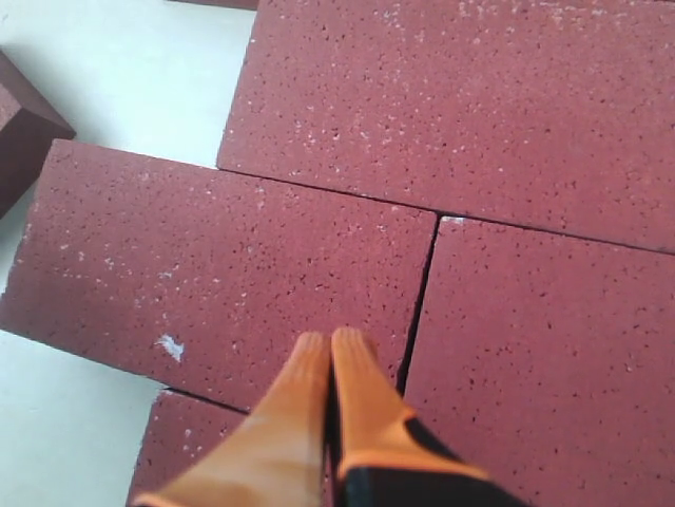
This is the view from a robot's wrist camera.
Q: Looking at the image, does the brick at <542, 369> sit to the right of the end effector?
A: Yes
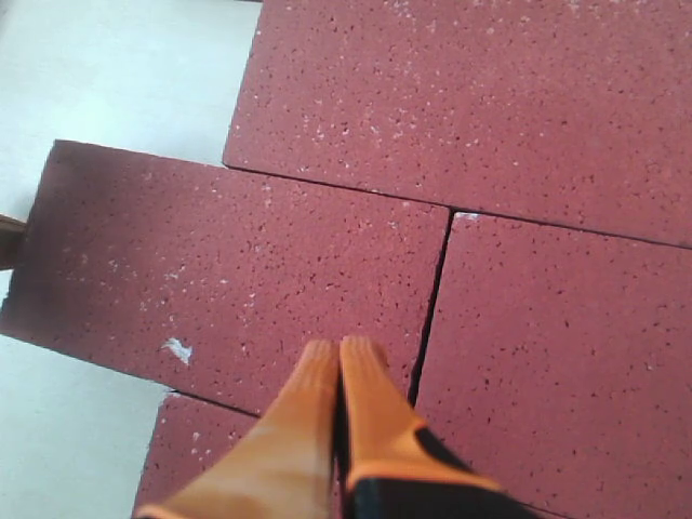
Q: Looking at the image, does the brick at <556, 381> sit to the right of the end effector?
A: Yes
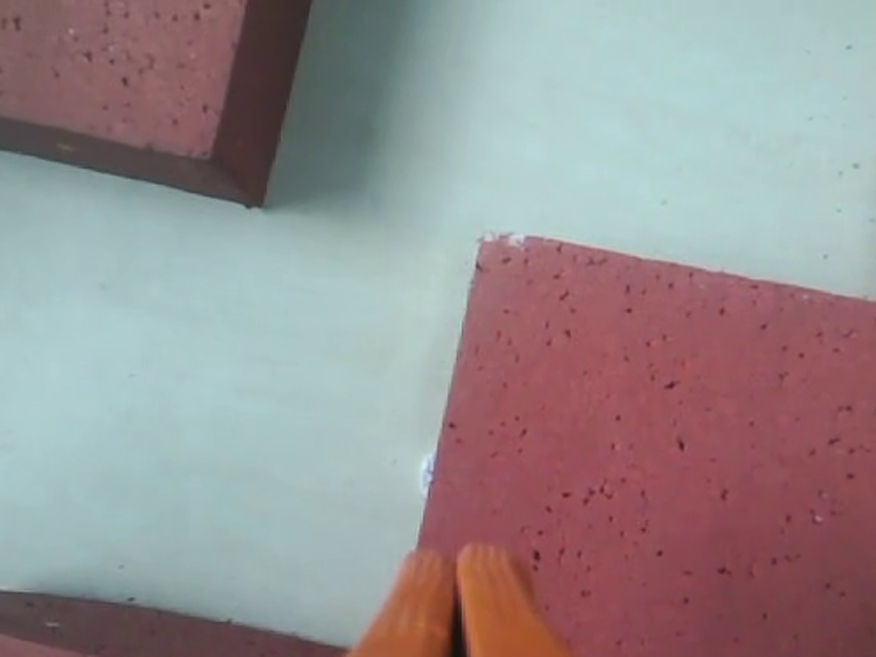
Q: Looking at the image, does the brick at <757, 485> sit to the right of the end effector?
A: Yes
